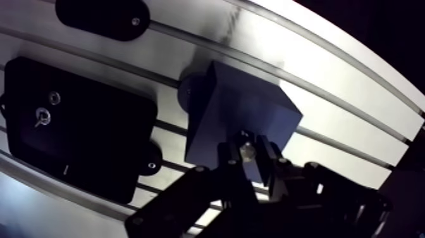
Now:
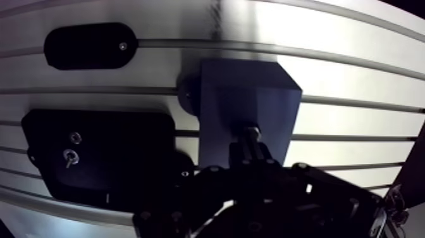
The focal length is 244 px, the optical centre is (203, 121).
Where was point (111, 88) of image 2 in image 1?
[107, 60]
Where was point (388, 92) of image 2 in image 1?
[362, 140]
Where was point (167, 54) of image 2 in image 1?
[174, 44]
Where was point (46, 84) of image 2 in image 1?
[44, 35]
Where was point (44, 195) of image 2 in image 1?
[2, 150]
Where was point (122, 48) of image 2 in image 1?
[134, 23]
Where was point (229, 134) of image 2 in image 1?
[216, 133]
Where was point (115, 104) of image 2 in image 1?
[106, 77]
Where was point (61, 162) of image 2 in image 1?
[30, 120]
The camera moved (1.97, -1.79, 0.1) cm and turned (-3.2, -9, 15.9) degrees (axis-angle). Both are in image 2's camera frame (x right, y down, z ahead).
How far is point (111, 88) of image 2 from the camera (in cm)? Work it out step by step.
Match in image 1: (107, 60)
Lens distortion: too large to triangulate
Estimated depth ≈ 24.7 cm
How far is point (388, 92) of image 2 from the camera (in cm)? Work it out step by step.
Match in image 1: (362, 140)
Lens distortion: too large to triangulate
Estimated depth ≈ 23.7 cm
